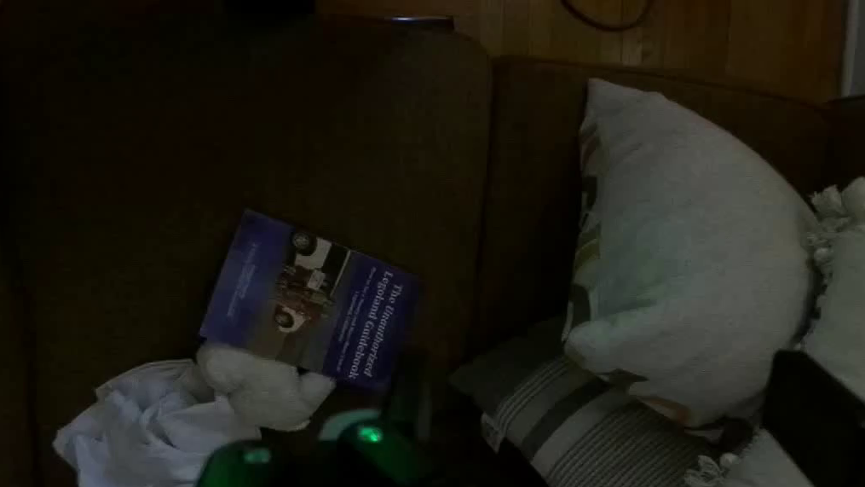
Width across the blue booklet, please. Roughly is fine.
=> approx. 6in
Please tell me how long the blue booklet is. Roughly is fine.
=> approx. 9in
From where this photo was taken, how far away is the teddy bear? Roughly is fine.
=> approx. 28in
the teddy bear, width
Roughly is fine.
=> approx. 3in
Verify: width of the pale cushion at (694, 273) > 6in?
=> yes
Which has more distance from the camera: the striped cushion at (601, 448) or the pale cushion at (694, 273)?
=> the striped cushion
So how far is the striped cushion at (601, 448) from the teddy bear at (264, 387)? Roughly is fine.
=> approx. 15in
